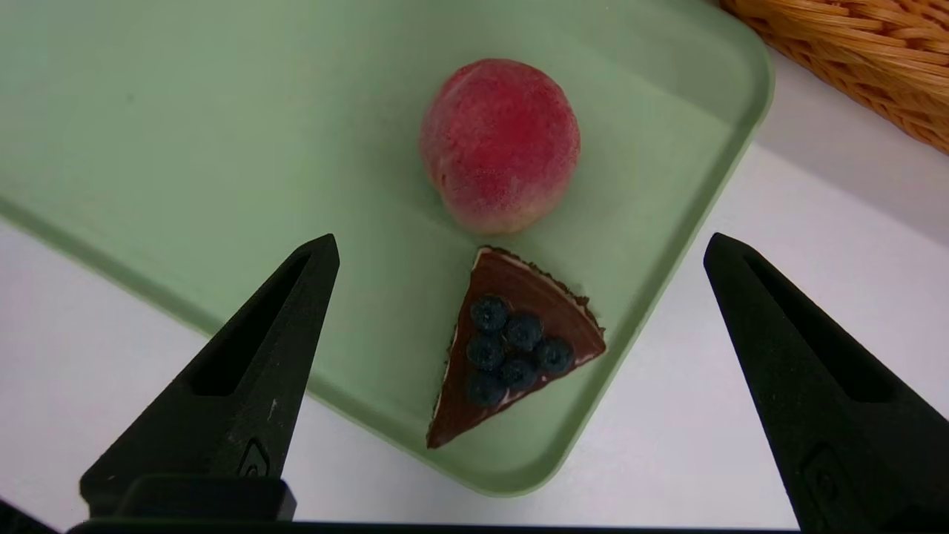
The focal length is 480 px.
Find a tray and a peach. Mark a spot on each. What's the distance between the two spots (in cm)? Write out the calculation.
Tray: at (147, 111), depth ≈ 25.2 cm
Peach: at (501, 144), depth ≈ 17.7 cm
Gap in the image plane ≈ 18.7 cm
Depth gap = 25.2 − 17.7 = 7.5 cm
Total distance = √(gap in the image plane² + depth gap²) = √(18.7² + 7.5²) = 20.1 cm
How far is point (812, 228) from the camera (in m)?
0.248
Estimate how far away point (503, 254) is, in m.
0.212
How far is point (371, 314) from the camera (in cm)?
25.3
